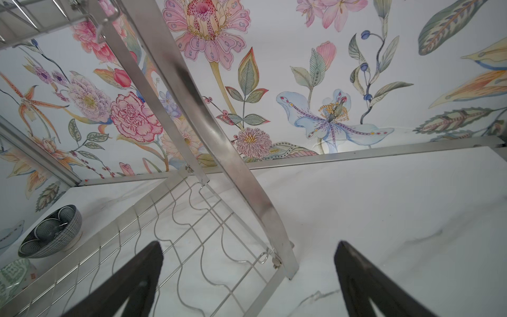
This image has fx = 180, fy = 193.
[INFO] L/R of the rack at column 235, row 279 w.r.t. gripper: left
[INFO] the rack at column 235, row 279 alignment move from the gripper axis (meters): left by 0.02 / down by 0.19
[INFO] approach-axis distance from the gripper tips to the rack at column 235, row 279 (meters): 0.09
